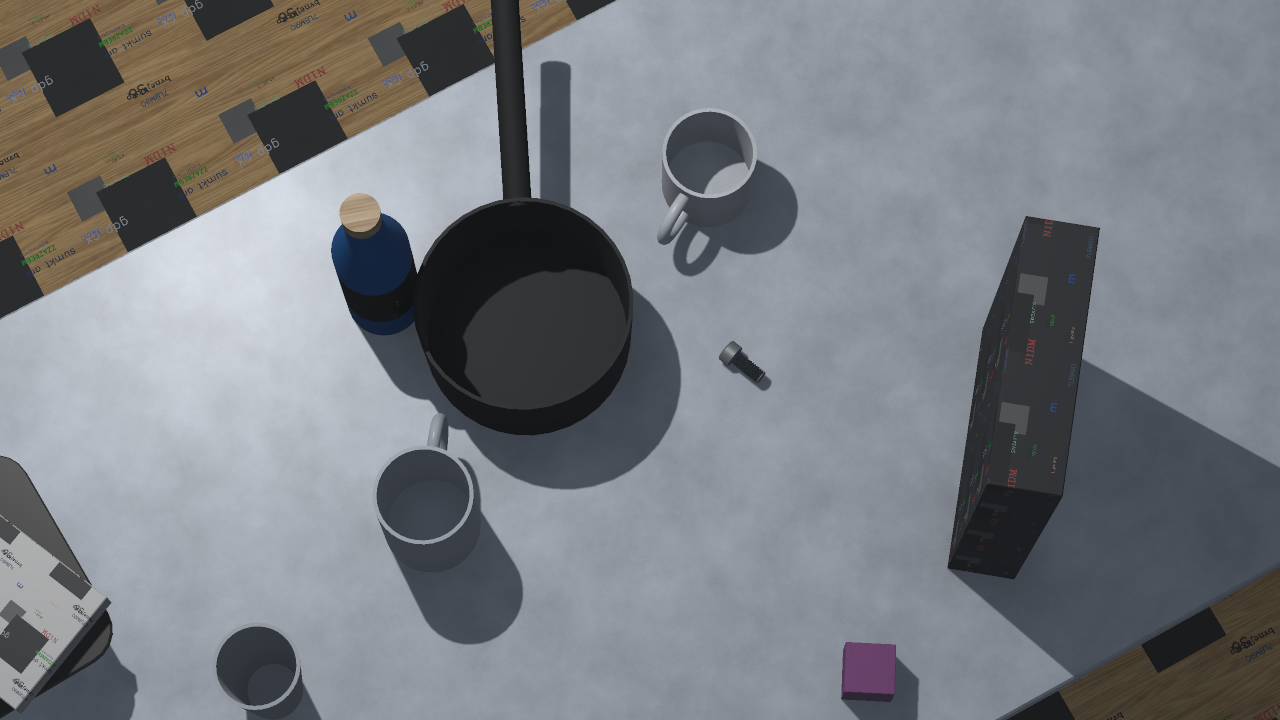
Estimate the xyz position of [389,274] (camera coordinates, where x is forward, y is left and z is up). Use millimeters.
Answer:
(2417, 189, 65)

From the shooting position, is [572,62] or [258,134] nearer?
[572,62]

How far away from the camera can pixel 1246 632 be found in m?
3.116

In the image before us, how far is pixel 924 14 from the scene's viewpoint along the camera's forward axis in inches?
103.35

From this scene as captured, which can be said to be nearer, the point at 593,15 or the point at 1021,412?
the point at 1021,412

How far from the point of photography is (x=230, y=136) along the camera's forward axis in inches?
127.91

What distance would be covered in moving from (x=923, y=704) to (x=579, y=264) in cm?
44.4

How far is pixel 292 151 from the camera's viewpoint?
3.245 metres

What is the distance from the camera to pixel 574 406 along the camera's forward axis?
2.477 meters

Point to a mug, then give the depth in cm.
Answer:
(706, 170), 258.7 cm

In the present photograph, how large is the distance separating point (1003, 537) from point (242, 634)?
57.1cm

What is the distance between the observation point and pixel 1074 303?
7.373 ft

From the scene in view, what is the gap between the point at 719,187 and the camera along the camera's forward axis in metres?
2.583

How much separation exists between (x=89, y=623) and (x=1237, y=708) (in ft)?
3.996

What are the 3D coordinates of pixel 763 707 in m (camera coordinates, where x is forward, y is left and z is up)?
(2.479, -0.096, -0.269)

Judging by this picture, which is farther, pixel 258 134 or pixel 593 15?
pixel 258 134

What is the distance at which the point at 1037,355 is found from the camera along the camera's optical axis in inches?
88.09

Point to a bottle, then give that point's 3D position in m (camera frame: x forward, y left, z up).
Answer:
(374, 266), at (2.402, 0.199, 0.070)

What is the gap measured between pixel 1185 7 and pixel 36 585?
1035 millimetres
